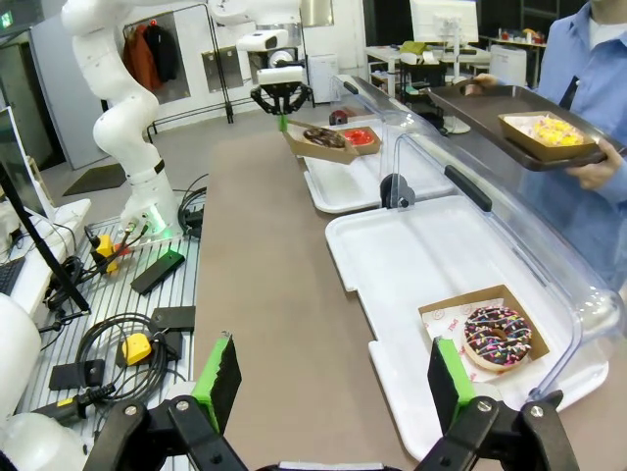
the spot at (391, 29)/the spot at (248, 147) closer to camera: spot at (248, 147)
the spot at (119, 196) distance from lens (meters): 2.94
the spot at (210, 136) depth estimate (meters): 3.78
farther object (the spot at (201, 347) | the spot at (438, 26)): spot at (438, 26)
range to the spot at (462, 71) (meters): 3.32
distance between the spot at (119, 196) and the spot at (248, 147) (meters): 2.49
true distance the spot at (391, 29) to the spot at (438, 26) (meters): 1.39
